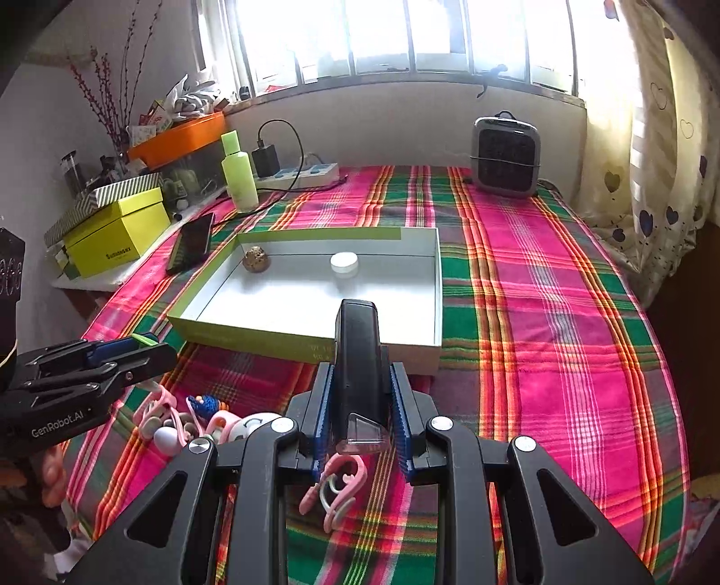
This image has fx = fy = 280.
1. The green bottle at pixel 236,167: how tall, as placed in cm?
14.5
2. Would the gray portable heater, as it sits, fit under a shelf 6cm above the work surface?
no
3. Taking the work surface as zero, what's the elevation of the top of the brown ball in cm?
2.8
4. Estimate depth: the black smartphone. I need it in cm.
37.2
